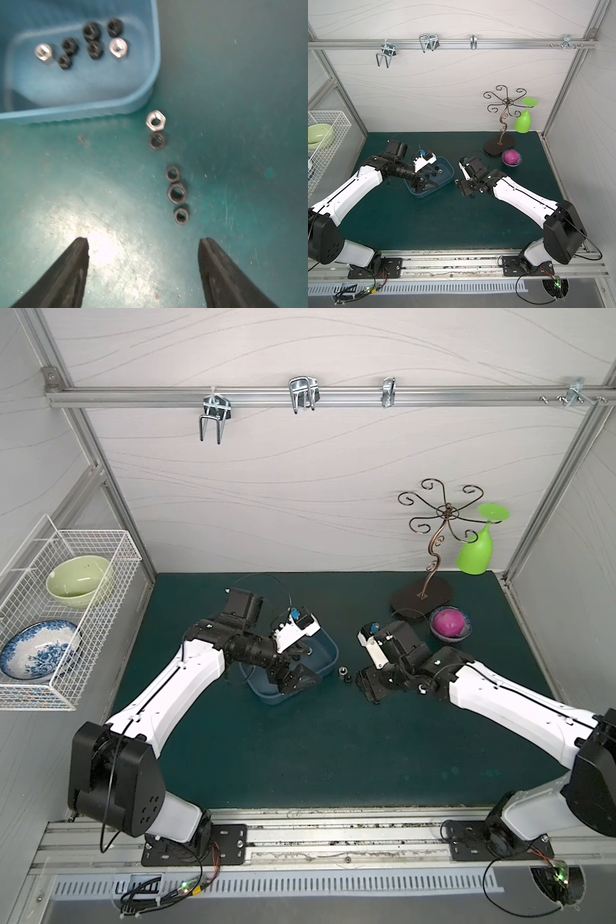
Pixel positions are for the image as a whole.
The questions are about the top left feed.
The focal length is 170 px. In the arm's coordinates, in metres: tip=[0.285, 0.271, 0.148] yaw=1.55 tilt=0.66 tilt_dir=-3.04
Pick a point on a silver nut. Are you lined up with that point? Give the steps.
Silver nut: pixel (156, 121)
Where the gripper would land if lowered straight down: (149, 212)
Error right in the picture ~ 0.011 m
Error up in the picture ~ 0.117 m
Picture right, in the arm's axes = (cos(yaw), sin(yaw)) = (cos(1.55), sin(1.55)) = (0.021, 1.000)
Picture up, in the arm's axes = (-sin(yaw), cos(yaw)) = (-1.000, 0.021)
Move = error right * picture right + error up * picture up = 0.011 * (0.021, 1.000) + 0.117 * (-1.000, 0.021) = (-0.117, 0.013) m
Target = tip + move = (0.285, 0.271) + (-0.117, 0.013) = (0.168, 0.284) m
Distance to move = sqrt((-0.117)**2 + 0.013**2) = 0.118 m
Lined up (within 0.02 m)? 0.118 >= 0.02, so no
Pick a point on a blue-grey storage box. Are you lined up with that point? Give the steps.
Blue-grey storage box: pixel (53, 112)
Where the gripper would land if lowered straight down: (149, 212)
Error right in the picture ~ -0.102 m
Error up in the picture ~ 0.107 m
Picture right, in the arm's axes = (cos(yaw), sin(yaw)) = (cos(1.55), sin(1.55)) = (0.021, 1.000)
Picture up, in the arm's axes = (-sin(yaw), cos(yaw)) = (-1.000, 0.021)
Move = error right * picture right + error up * picture up = -0.102 * (0.021, 1.000) + 0.107 * (-1.000, 0.021) = (-0.109, -0.100) m
Target = tip + move = (0.285, 0.271) + (-0.109, -0.100) = (0.176, 0.171) m
Distance to move = sqrt((-0.109)**2 + (-0.100)**2) = 0.148 m
Lined up (within 0.02 m)? 0.148 >= 0.02, so no
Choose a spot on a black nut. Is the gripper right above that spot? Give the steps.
Black nut: pixel (156, 141)
Where the gripper would land if lowered straight down: (149, 212)
Error right in the picture ~ 0.011 m
Error up in the picture ~ 0.090 m
Picture right, in the arm's axes = (cos(yaw), sin(yaw)) = (cos(1.55), sin(1.55)) = (0.021, 1.000)
Picture up, in the arm's axes = (-sin(yaw), cos(yaw)) = (-1.000, 0.021)
Move = error right * picture right + error up * picture up = 0.011 * (0.021, 1.000) + 0.090 * (-1.000, 0.021) = (-0.090, 0.013) m
Target = tip + move = (0.285, 0.271) + (-0.090, 0.013) = (0.195, 0.284) m
Distance to move = sqrt((-0.090)**2 + 0.013**2) = 0.091 m
Lined up (within 0.02 m)? 0.091 >= 0.02, so no
